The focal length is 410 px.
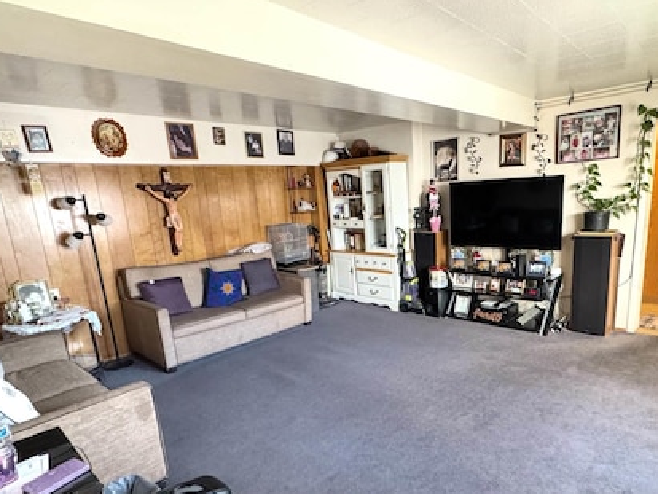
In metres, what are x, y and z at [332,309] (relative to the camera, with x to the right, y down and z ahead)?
(0.08, 0.84, 5.18)

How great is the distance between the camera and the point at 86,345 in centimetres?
396

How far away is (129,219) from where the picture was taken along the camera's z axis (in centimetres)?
427

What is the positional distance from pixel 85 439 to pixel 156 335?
1887mm

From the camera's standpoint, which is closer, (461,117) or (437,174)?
(461,117)

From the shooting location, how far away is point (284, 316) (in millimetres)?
4387

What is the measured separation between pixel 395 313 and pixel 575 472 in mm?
3101

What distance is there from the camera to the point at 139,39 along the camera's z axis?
5.50 ft

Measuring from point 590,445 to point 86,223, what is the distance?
4298mm

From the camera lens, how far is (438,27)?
2253 mm

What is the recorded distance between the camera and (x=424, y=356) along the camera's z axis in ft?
11.3

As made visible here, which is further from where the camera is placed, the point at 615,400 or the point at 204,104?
the point at 204,104

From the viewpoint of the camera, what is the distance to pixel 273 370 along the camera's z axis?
3.44 m

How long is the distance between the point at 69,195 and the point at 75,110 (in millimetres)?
721

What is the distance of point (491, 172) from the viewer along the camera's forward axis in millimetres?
4451

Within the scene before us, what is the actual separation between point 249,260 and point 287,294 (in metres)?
0.59

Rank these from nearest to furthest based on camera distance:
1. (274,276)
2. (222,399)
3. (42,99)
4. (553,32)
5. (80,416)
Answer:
(80,416)
(553,32)
(222,399)
(42,99)
(274,276)

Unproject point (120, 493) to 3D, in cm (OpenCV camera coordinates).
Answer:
(-85, 103, 173)

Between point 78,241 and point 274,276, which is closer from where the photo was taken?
point 78,241

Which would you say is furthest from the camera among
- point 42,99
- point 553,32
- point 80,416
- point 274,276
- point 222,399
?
point 274,276

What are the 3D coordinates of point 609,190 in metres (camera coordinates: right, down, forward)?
(2.68, -0.53, 3.61)

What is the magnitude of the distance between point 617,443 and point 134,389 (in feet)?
8.30

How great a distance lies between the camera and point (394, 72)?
2582 mm
